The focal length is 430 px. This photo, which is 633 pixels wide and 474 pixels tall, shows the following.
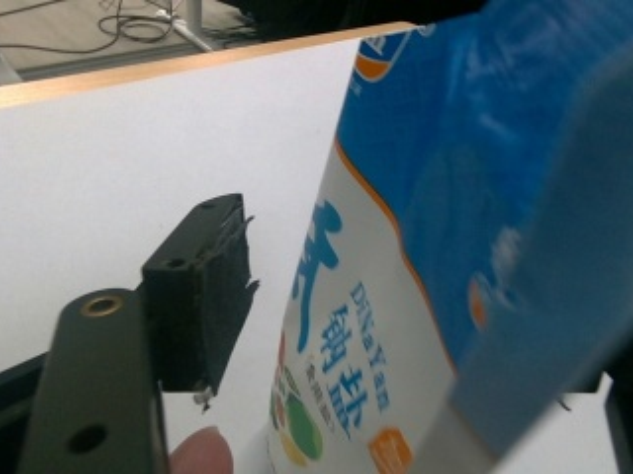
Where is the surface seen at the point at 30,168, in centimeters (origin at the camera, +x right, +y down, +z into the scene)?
(-17.6, -4.2, 27.2)

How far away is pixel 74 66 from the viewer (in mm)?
1580

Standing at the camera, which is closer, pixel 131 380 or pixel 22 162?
pixel 131 380

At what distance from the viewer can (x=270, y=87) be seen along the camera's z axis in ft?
1.322

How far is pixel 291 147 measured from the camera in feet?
1.125

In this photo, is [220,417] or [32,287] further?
[32,287]

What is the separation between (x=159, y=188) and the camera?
0.925 ft

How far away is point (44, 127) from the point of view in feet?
0.991

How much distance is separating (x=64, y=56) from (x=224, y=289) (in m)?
1.903

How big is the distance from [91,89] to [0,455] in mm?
337

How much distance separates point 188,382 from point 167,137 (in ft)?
0.891

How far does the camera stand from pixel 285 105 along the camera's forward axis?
38.6cm

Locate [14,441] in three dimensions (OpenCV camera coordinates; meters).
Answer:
(-0.048, 0.033, 0.071)

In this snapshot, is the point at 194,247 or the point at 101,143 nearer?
the point at 194,247

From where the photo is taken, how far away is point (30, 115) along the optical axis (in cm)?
30.8

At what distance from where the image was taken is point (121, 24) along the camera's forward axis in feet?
6.191

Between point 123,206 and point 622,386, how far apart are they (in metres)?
0.262
